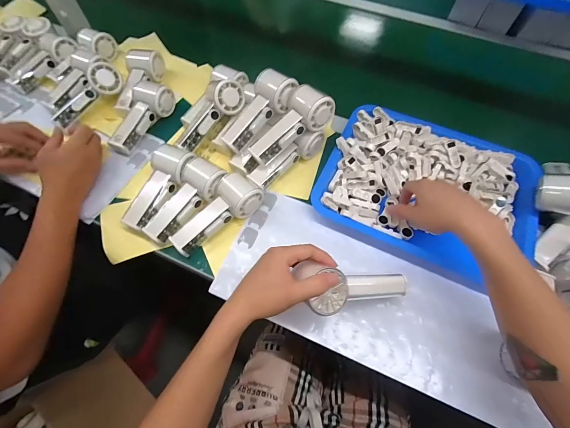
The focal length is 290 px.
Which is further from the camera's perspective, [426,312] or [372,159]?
[372,159]

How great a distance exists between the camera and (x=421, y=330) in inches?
15.92

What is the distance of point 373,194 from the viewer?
478 millimetres

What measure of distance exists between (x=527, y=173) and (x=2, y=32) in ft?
3.57

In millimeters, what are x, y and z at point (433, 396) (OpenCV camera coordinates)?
(188, 230, 367)

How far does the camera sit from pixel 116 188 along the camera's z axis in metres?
0.51

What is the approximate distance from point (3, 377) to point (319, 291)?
0.40 m

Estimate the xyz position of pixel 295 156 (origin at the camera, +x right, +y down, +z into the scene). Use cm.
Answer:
(1.9, -10.0, 50.6)

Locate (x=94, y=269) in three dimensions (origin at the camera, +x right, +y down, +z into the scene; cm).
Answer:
(-43.4, 12.6, 66.3)

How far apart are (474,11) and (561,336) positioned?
2.596ft

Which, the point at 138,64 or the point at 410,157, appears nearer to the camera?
the point at 410,157

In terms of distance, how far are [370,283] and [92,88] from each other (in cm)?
61.2

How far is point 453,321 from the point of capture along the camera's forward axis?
41.1 cm

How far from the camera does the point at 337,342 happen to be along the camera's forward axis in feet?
1.31

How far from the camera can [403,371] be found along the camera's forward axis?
0.38 meters

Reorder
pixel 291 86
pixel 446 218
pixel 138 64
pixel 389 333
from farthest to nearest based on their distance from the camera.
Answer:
1. pixel 138 64
2. pixel 291 86
3. pixel 389 333
4. pixel 446 218

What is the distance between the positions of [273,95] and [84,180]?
33.8 cm

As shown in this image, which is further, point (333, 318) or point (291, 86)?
point (291, 86)

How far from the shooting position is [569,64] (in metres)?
0.72

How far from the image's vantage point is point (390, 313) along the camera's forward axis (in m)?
0.41

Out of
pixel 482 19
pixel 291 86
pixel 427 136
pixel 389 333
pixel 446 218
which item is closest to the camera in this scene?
pixel 446 218

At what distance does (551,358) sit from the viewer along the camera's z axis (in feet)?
0.91

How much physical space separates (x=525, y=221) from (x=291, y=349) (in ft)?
1.50
